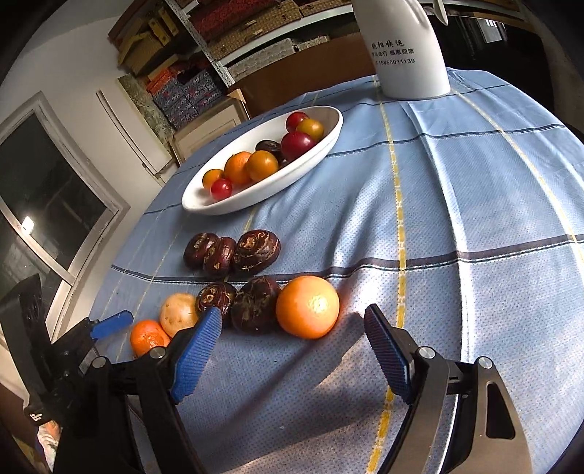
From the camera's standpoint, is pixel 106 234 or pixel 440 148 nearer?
pixel 440 148

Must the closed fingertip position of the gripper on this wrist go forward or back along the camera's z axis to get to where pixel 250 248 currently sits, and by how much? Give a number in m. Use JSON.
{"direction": "forward", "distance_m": 0.051}

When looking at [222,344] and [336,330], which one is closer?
[336,330]

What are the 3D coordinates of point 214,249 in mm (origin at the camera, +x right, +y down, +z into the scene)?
(-74, 1, 201)

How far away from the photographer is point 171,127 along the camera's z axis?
1340 millimetres

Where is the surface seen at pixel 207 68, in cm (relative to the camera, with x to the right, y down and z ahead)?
(-53.2, -110.5, 97.5)

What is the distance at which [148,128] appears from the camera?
45.96 inches

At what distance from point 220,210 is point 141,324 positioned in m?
0.142

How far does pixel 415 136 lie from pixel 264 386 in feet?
0.938

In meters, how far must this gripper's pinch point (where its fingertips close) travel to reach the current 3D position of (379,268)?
0.060

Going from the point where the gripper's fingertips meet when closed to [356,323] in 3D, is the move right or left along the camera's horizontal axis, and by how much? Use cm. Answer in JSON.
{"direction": "right", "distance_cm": 3.5}

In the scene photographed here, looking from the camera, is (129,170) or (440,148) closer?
(440,148)

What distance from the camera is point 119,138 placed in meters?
0.987

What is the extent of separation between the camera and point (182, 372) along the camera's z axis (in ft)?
0.217

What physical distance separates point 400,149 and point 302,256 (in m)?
0.160

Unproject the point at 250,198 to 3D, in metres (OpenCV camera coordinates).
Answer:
(-0.043, -0.049, 0.217)

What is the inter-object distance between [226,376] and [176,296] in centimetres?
8.2

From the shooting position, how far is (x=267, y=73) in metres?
0.922

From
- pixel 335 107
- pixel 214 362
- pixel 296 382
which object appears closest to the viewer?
pixel 296 382

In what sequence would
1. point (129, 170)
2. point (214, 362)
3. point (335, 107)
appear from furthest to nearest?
point (129, 170)
point (335, 107)
point (214, 362)

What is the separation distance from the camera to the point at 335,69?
0.837 m

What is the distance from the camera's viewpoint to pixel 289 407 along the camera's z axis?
10.7 centimetres

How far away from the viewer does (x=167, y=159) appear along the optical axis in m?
1.348

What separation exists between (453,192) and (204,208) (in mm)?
240

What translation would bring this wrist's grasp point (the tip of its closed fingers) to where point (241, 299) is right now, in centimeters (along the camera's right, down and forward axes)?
(-3.7, -0.1, 2.1)

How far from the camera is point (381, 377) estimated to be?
0.323ft
